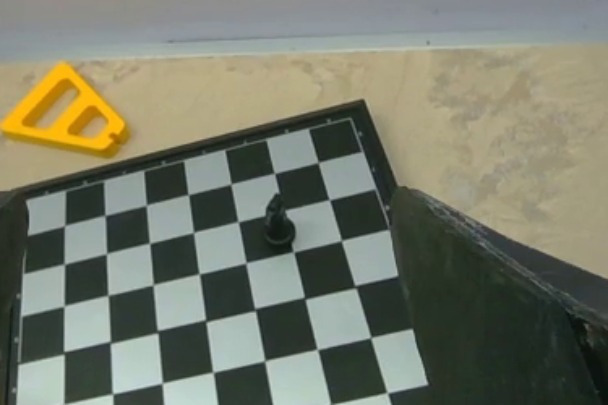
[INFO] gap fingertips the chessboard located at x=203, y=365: 12.4 inches.
